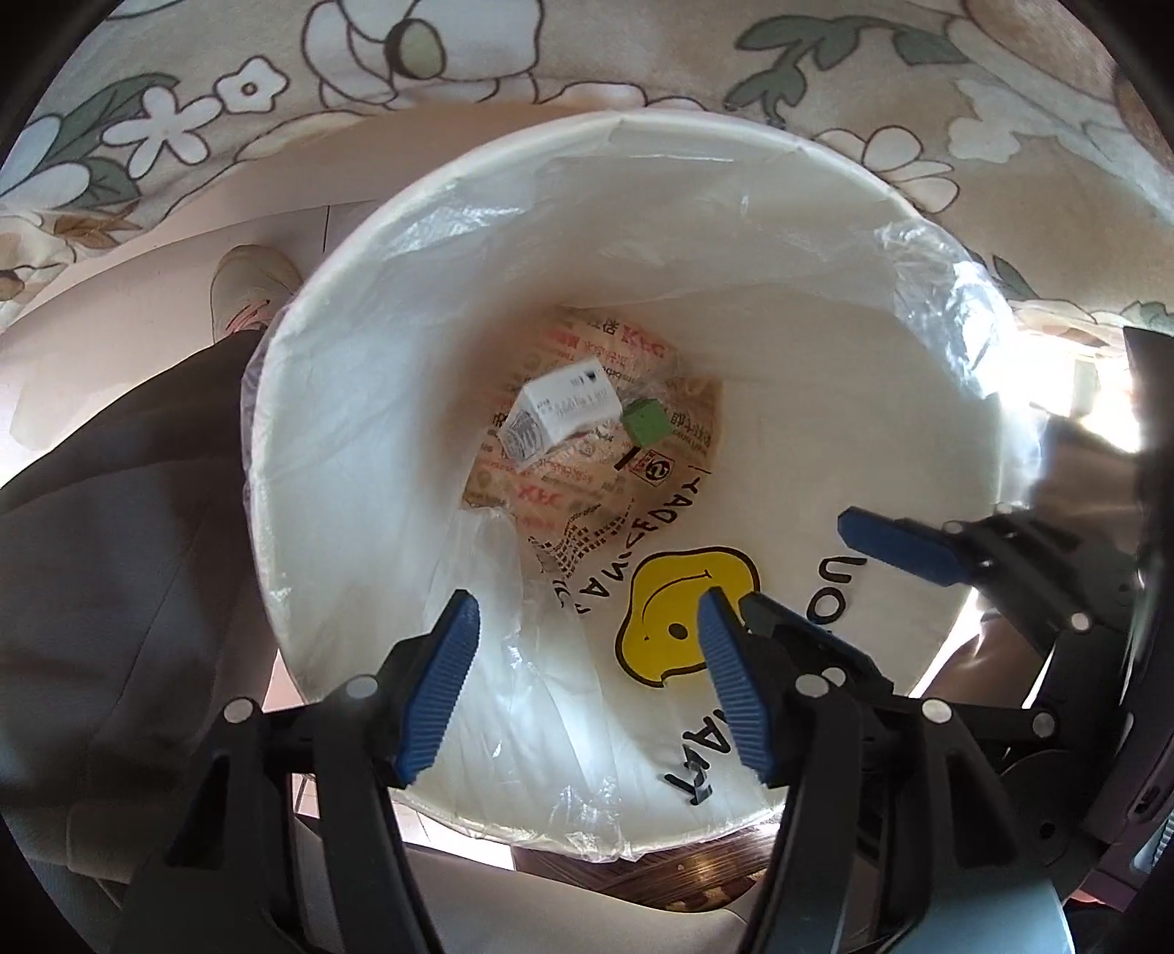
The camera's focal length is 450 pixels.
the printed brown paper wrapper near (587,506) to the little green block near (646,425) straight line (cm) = 8.2
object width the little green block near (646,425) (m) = 0.037
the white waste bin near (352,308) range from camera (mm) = 72
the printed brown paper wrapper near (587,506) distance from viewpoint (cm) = 37.1
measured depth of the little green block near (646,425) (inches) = 14.2
